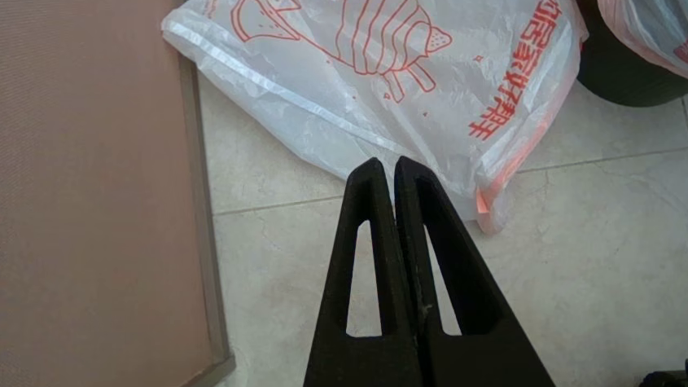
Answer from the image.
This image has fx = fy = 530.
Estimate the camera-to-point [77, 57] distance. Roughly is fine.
Roughly 401 millimetres.

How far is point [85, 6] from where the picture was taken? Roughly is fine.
Roughly 425 millimetres.

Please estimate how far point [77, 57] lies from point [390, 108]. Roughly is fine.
Roughly 343 millimetres.

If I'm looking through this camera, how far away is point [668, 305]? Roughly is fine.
Roughly 645 millimetres.

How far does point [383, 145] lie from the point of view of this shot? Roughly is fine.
Roughly 637 millimetres.

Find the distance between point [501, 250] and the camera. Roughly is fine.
Roughly 662 millimetres.

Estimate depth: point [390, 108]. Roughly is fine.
Roughly 631 millimetres.

